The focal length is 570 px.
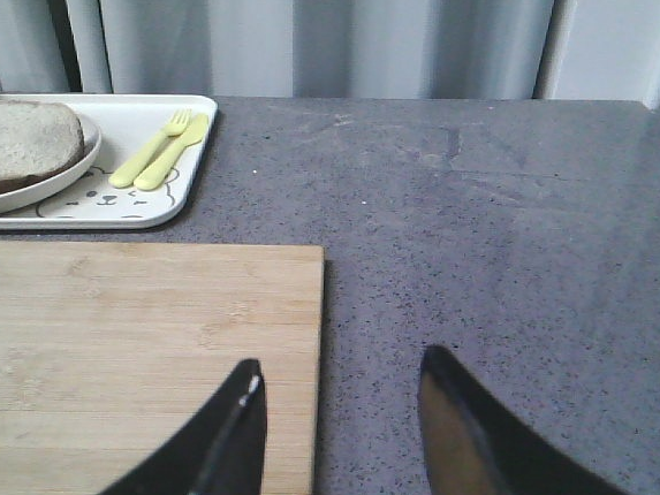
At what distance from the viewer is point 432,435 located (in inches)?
3.16

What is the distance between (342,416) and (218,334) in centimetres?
9.2

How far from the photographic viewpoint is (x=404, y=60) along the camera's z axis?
704mm

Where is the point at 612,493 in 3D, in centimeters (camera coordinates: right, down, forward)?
(3.2, 2.8, 6.5)

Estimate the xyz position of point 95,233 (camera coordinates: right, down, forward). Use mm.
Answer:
(-191, -12, 467)

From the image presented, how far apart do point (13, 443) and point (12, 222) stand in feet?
0.737

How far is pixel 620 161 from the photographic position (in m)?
0.577

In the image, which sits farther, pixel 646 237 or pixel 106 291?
pixel 646 237

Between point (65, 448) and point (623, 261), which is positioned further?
point (623, 261)

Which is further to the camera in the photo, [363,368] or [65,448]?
[363,368]

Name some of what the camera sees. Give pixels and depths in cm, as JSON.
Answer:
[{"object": "wooden cutting board", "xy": [143, 347], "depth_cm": 34.6}]

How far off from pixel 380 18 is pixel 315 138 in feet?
0.596

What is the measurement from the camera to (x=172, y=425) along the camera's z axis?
0.301m

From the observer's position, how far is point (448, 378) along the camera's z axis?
9.6cm

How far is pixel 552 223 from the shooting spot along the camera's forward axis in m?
0.484

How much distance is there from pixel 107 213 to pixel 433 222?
0.910ft

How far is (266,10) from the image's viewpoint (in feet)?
2.212

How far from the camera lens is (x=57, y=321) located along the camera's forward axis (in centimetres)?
36.3
